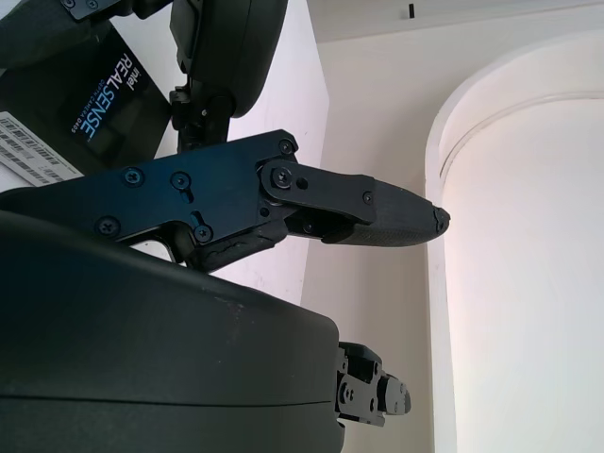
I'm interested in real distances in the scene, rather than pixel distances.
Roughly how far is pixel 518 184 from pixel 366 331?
1.496 ft

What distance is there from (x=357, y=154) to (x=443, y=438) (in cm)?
62.4

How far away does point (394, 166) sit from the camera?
0.873 metres

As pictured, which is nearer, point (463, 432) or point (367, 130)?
point (463, 432)

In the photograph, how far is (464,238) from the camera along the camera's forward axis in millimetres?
765

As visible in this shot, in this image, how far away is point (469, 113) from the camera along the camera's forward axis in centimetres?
84.8

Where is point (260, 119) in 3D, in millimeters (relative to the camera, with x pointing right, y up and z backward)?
(-78, 168, -578)

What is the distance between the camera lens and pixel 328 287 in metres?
0.771

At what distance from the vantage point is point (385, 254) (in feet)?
2.536

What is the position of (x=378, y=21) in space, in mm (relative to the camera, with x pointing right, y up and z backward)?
(206, 616, -1100)

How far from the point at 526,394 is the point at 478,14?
965 mm

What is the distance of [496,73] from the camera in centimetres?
81.3

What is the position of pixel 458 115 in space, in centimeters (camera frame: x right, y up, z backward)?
(32.9, 24.8, -82.0)

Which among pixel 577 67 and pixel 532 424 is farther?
pixel 577 67

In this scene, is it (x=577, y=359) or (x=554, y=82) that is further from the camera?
(x=554, y=82)

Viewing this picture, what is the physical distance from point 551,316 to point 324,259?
0.439 m

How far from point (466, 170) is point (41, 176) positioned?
813 millimetres

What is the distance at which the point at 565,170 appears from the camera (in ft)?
2.574

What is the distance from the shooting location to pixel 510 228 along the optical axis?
75.3 cm

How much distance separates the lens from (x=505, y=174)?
2.665 feet

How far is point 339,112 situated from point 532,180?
1.608ft
